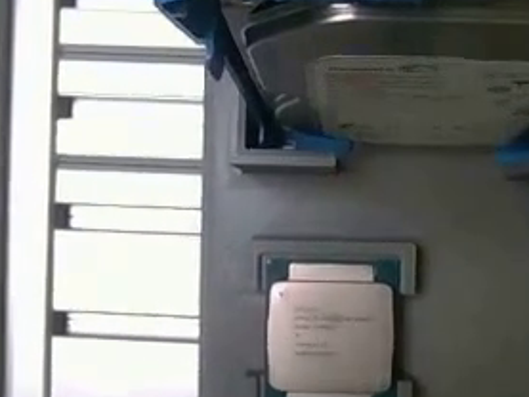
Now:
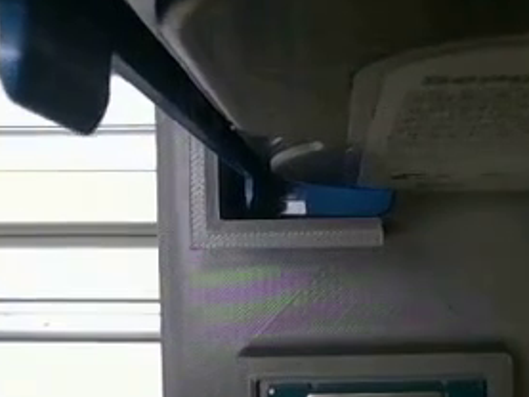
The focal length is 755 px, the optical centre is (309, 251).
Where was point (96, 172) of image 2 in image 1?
[164, 126]
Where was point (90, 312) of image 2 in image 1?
[155, 214]
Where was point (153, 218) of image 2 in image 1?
[200, 155]
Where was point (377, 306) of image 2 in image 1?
[336, 215]
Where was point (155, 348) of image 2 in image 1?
[197, 239]
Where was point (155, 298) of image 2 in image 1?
[198, 207]
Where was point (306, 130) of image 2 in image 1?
[291, 90]
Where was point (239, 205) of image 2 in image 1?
[255, 142]
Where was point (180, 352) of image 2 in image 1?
[212, 239]
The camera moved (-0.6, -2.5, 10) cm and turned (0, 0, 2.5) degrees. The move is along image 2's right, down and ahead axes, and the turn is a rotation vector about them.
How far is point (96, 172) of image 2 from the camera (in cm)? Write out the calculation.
Match in image 1: (164, 126)
Lens distortion: small
With the camera's turn undone = (164, 126) rotated by (0, 0, -2.5) degrees = (159, 132)
Disparity in x = 159 − 96 = 63 px
Pixels from centre = 159 − 309 = -150 px
Depth = (focal length × move right − pixels from centre × move ahead) / disparity = (755 × (-0.6) − (-150) × 10) / 63 = (-453 − (-1500)) / 63 = 1047 / 63 = 16.6 cm
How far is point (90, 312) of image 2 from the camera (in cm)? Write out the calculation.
Match in image 1: (155, 214)
Lens distortion: small
With the camera's turn undone = (155, 214) rotated by (0, 0, -2.5) degrees = (154, 221)
Disparity in y = 221 − 312 = -91 px
Pixels from centre = 221 − 251 = -30 px
Depth = (focal length × move down − pixels from centre × move ahead) / disparity = (755 × (-2.5) − (-30) × 10) / (-91) = (-1887.5 − (-300)) / (-91) = -1587.5 / (-91) = 17.4 cm
